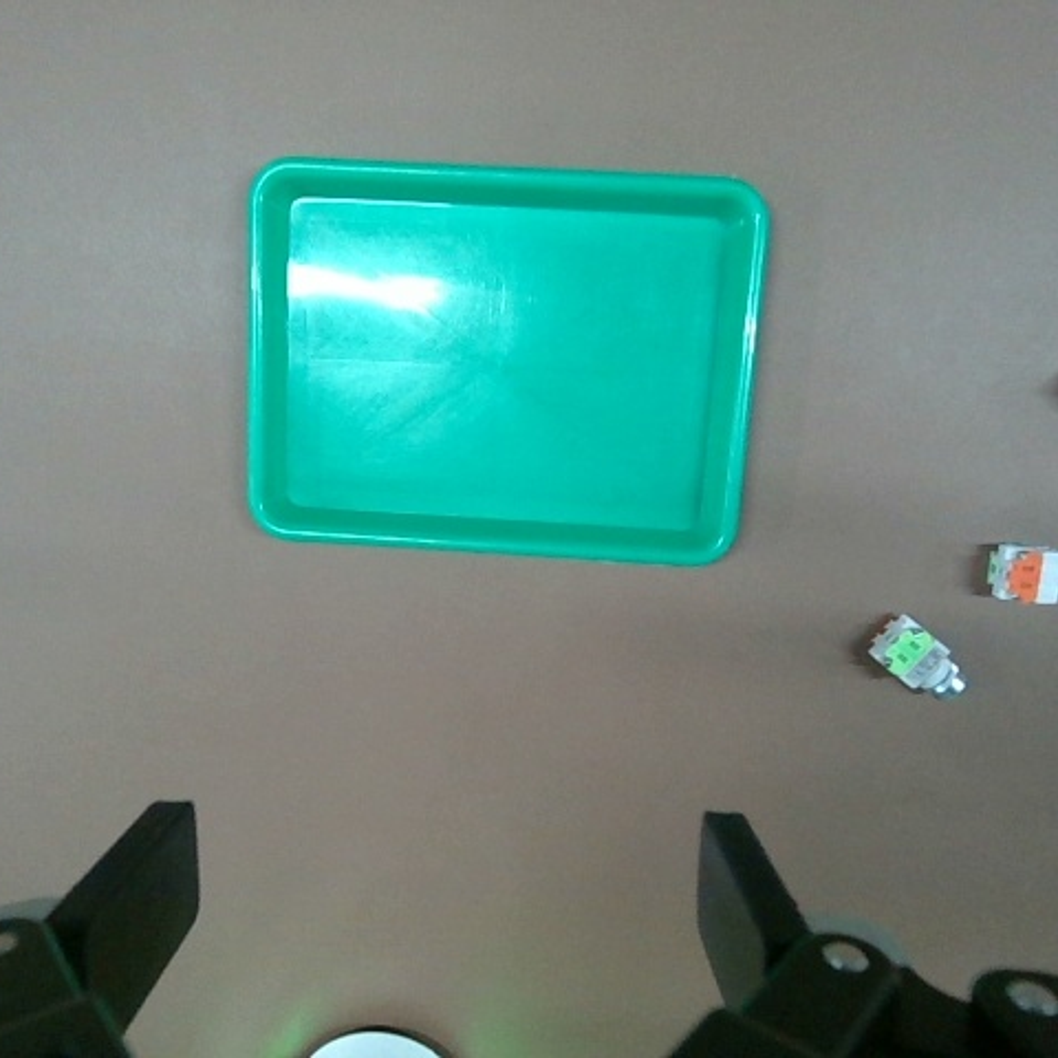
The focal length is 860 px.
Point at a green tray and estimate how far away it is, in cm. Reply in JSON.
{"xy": [503, 358], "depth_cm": 58.7}
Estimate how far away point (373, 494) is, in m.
0.610
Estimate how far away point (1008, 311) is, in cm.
56.8
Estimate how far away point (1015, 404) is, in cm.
58.0
